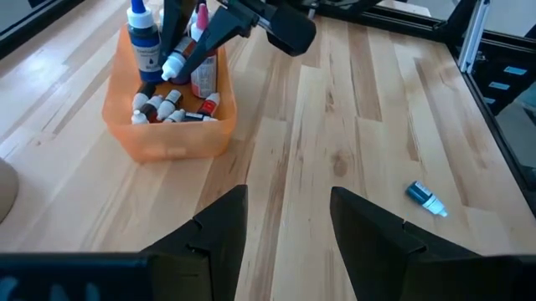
**Lateral shift needed to align the end effector with the orange tray at (172,137)? Say it as you would aloud.**
left by one hundred eight millimetres

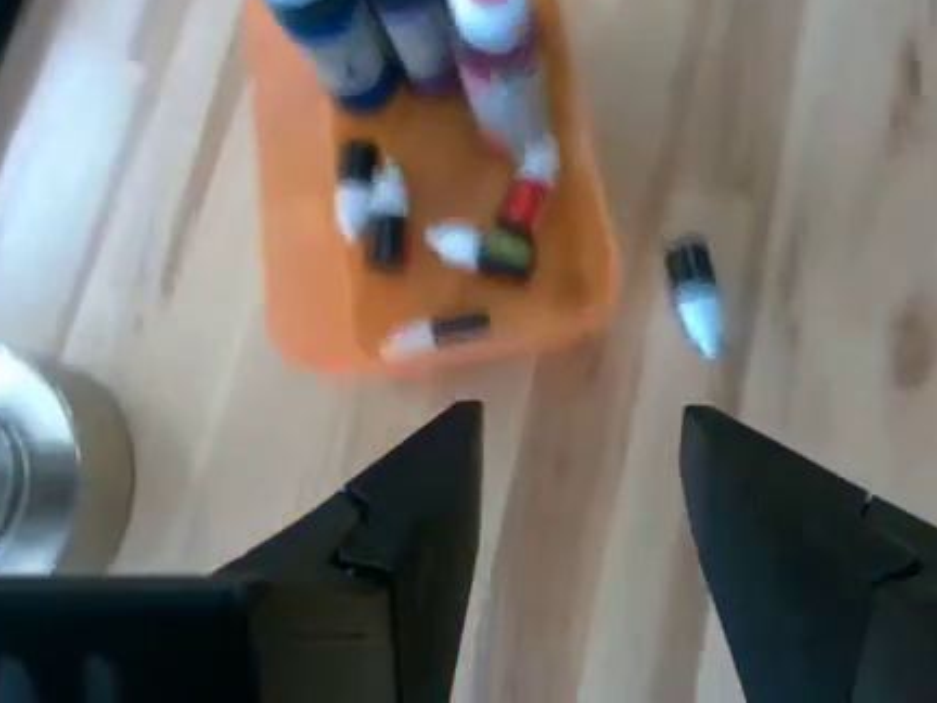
**Lateral shift needed to align the end effector with the tray at (421,254)? Say it as you would aloud.**
left by sixty-one millimetres

